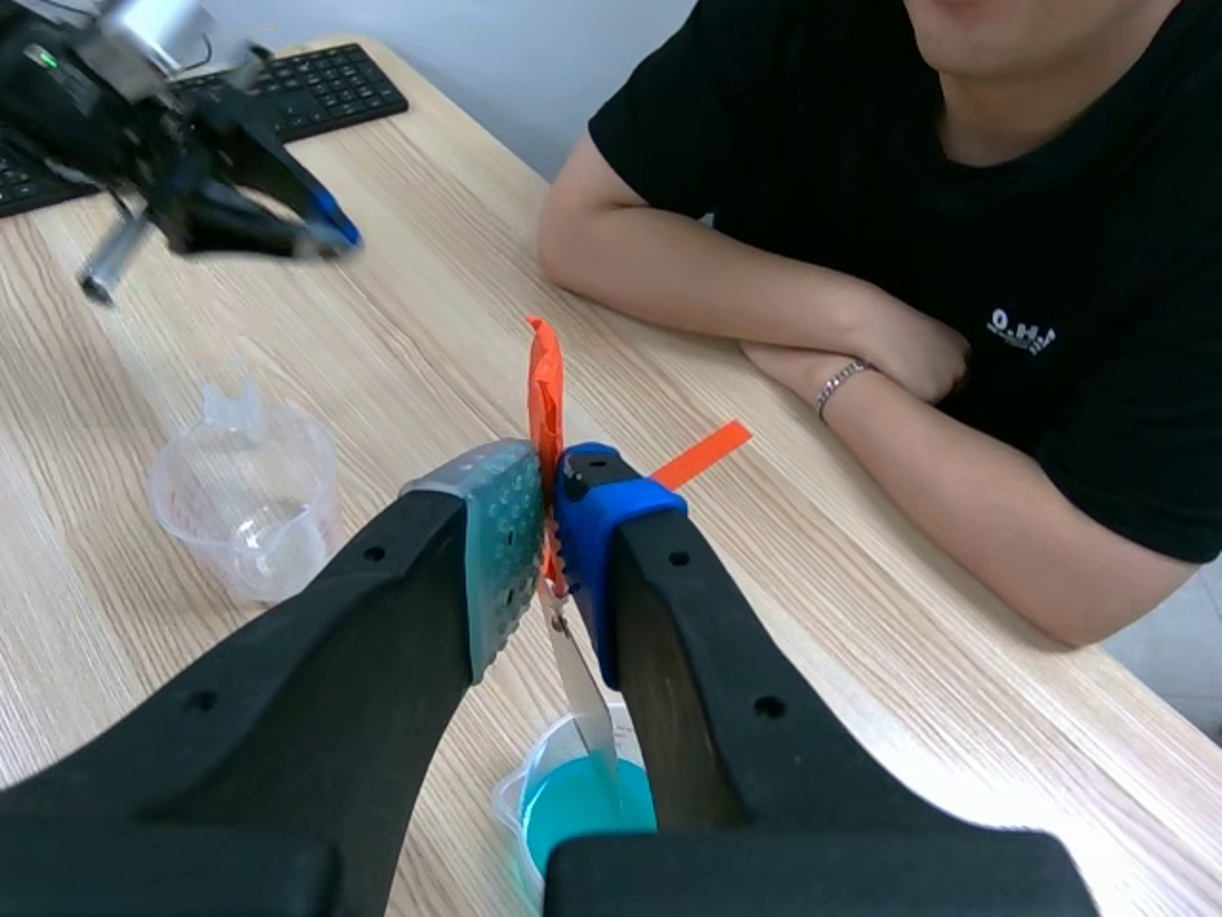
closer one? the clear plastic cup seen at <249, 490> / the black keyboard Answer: the clear plastic cup
